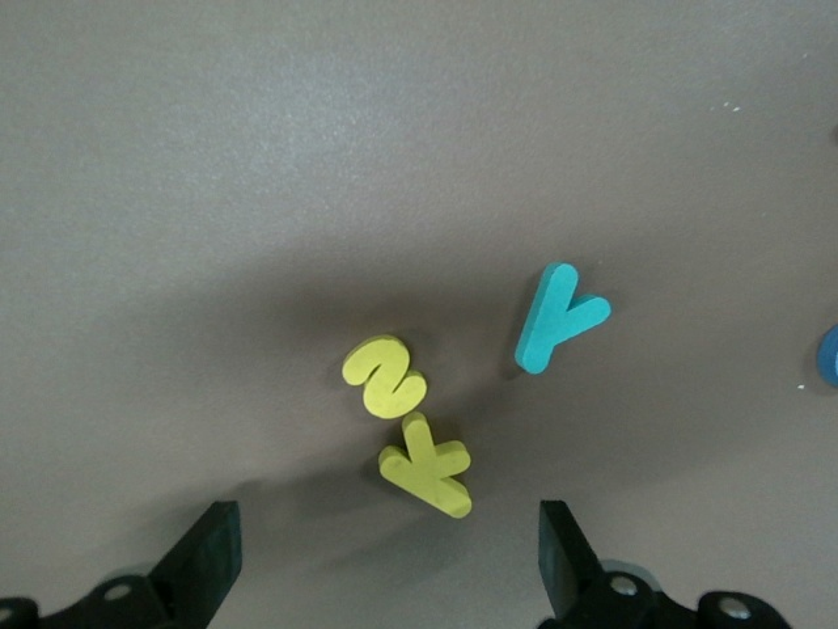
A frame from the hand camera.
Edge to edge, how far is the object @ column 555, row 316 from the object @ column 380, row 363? about 2.9 centimeters
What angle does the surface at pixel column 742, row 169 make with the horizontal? about 0 deg
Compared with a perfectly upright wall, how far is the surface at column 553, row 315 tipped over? about 87 deg
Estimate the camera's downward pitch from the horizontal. about 78 deg
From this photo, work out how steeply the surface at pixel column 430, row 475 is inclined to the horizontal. about 2 deg
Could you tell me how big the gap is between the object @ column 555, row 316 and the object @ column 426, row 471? about 3.1 centimeters
